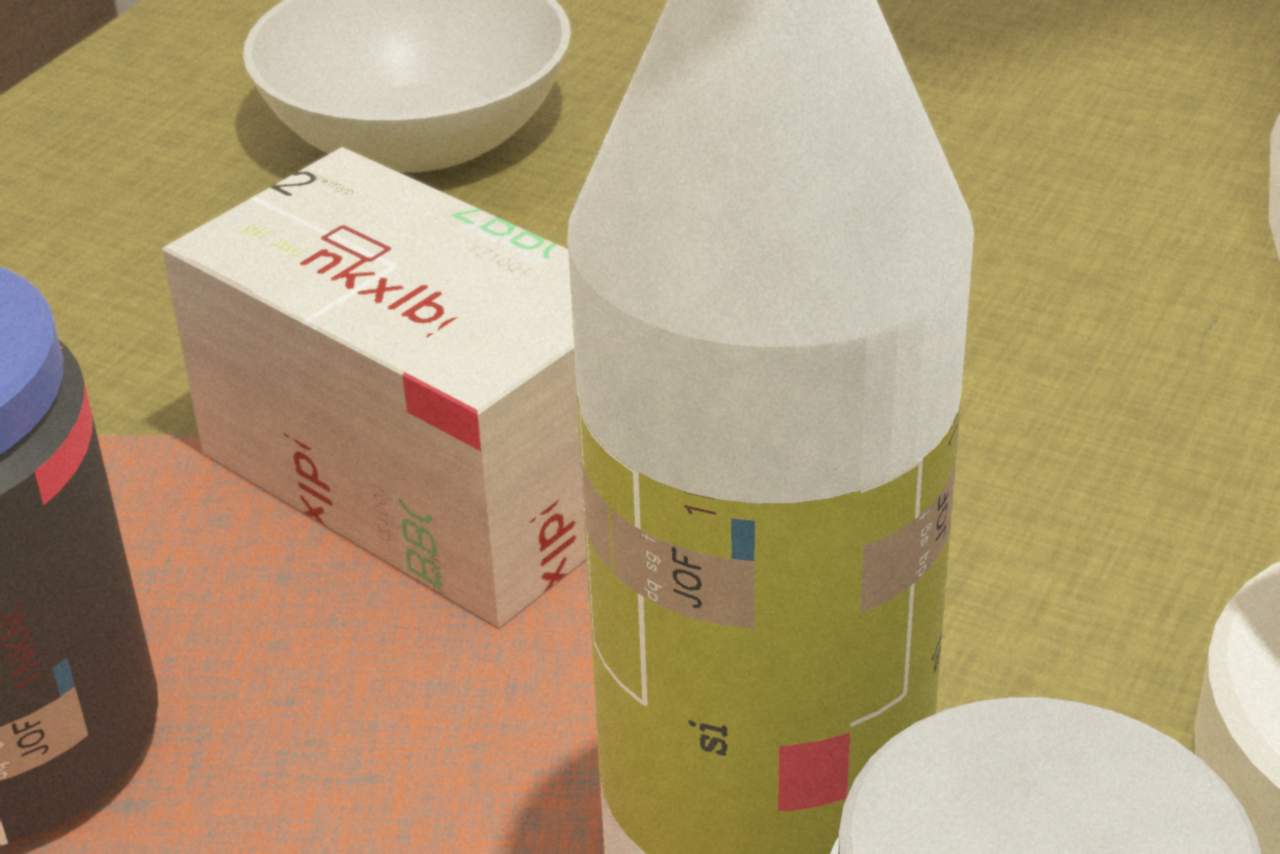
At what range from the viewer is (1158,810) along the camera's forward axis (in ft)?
1.199

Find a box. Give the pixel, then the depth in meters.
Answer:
(392, 374), 0.553 meters

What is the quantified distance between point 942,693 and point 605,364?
20.7 cm

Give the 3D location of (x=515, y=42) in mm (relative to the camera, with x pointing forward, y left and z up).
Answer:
(808, 48, 147)

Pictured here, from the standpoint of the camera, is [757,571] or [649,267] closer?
[649,267]

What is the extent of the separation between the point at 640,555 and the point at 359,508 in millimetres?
205

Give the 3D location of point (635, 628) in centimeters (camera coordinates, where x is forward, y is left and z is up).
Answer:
(42.5, 0.1, -4.0)

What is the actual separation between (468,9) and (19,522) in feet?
1.303

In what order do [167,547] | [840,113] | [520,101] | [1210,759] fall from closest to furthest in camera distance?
[840,113], [1210,759], [167,547], [520,101]

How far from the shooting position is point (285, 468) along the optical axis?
617mm

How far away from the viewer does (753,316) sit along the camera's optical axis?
366 millimetres

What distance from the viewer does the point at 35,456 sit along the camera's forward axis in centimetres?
47.3

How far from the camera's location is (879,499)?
1.299 feet

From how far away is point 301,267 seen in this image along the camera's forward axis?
0.590 m

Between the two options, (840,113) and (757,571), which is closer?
(840,113)

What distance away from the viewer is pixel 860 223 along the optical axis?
36.5 cm

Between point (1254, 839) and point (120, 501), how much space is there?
378mm

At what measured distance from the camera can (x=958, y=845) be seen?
1.183 feet
